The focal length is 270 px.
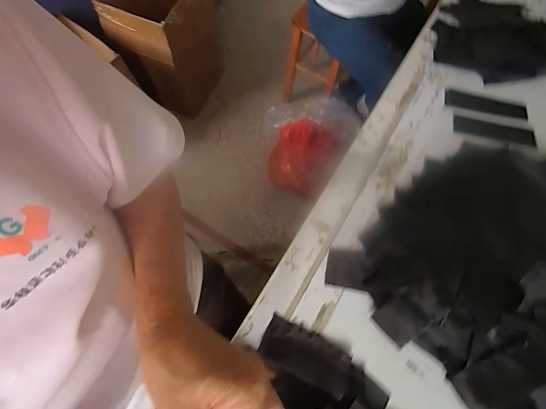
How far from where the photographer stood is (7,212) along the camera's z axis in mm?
127

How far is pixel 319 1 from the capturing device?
2.889 feet

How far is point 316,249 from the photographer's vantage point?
0.415m

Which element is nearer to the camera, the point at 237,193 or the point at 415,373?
the point at 415,373

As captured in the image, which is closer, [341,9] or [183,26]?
[341,9]

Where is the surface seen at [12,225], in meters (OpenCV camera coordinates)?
(-0.124, 0.010, 0.130)

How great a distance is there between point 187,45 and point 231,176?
1.845 ft

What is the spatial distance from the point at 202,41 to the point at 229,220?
28.48 inches

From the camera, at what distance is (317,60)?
1594 mm

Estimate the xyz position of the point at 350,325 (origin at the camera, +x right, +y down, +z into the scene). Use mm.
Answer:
(106, 166, 377)

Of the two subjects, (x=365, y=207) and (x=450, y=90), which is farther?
(x=450, y=90)

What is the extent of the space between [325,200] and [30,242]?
37.0cm

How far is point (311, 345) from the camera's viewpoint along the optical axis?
362 mm

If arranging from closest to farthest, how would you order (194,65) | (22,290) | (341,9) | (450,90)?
1. (22,290)
2. (450,90)
3. (341,9)
4. (194,65)

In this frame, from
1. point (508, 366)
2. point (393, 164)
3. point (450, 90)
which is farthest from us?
point (450, 90)

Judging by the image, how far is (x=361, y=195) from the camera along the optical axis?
44.9cm

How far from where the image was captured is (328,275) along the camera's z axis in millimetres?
403

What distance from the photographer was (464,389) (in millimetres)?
352

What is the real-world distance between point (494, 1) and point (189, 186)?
1.186 m

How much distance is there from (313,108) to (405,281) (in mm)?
1029

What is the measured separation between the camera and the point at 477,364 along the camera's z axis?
0.352 metres

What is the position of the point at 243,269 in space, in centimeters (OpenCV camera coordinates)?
(-12.1, 26.9, 113.5)

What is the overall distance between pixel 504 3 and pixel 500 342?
2.491ft
